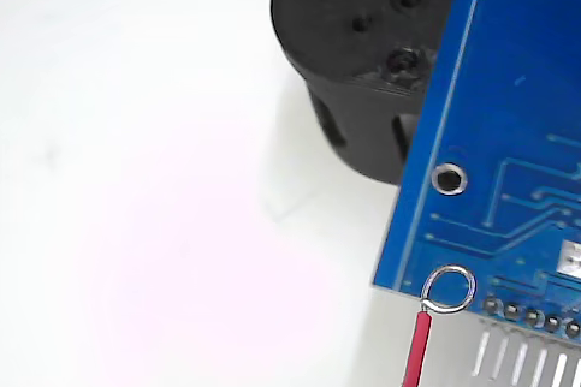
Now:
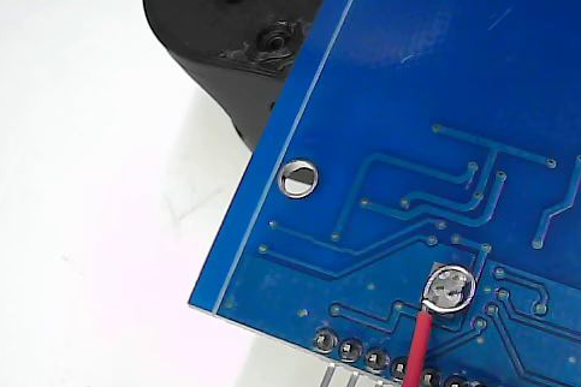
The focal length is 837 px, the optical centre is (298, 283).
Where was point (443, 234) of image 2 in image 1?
[568, 219]
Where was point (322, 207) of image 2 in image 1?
[473, 201]
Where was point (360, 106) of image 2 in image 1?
[490, 120]
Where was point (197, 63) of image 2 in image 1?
[336, 82]
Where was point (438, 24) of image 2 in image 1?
[540, 54]
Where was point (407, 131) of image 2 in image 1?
[530, 139]
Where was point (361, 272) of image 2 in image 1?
[511, 251]
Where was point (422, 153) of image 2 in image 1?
[545, 156]
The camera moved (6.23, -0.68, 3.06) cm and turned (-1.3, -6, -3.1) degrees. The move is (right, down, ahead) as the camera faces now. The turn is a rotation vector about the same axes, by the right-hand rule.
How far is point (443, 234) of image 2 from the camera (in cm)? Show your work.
Match in image 1: (568, 219)
Lens distortion: too large to triangulate
Estimated depth ≈ 16.3 cm
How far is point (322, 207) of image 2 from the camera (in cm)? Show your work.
Match in image 1: (473, 201)
Lens distortion: small
Without the rotation = (473, 201) rotated by (1.3, 6, 3.1) degrees = (572, 191)
Parallax in x = 572 - 322 = 250 px
Pixels from centre = 572 - 298 = 274 px
Depth = (focal length × move right - pixels from centre × move ahead) / parallax = (837 × 6.23 - 274 × 3.06) / 250 = (5214.51 - 838.44) / 250 = 4376.07 / 250 = 17.5 cm
